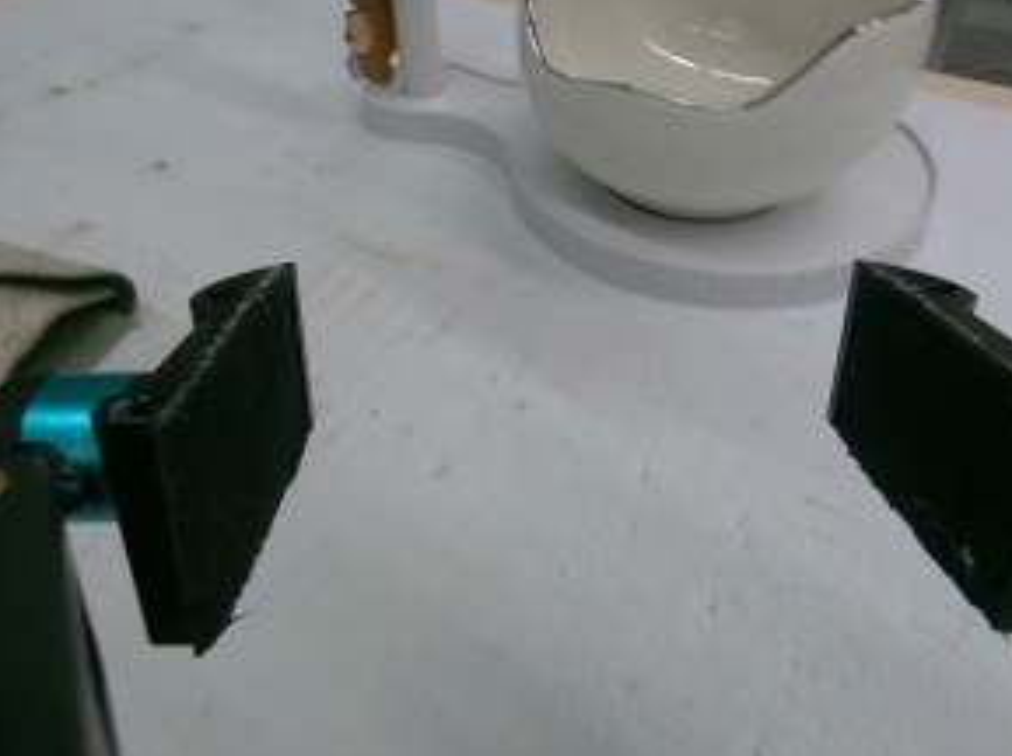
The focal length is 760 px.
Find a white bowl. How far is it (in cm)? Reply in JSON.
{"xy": [726, 47], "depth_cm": 30.1}
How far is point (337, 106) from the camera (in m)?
0.381
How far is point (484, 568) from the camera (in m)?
0.189
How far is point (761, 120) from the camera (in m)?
0.215
